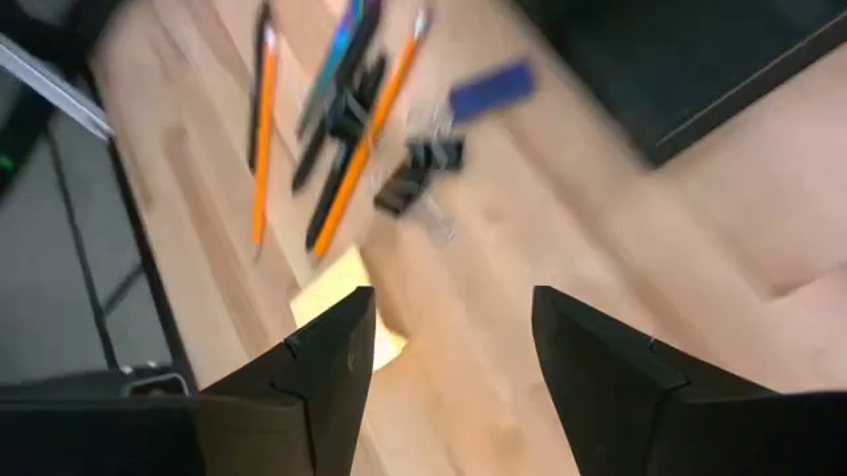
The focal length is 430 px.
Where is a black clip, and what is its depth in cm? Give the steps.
Position in the image: (417, 173)
Edges: (373, 204), (459, 137)
Size in the image = sqrt((459 - 373)**2 + (204 - 137)**2) = 109 px
Actual size ~ 6.9 cm
Depth = focal length * actual size / size in the image = 430 * 6.9 / 109 = 27.2 cm
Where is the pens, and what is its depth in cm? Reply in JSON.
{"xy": [309, 158], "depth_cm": 30.9}
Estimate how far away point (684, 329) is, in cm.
19.1
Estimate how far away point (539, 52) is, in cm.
23.4
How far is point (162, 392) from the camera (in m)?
0.327
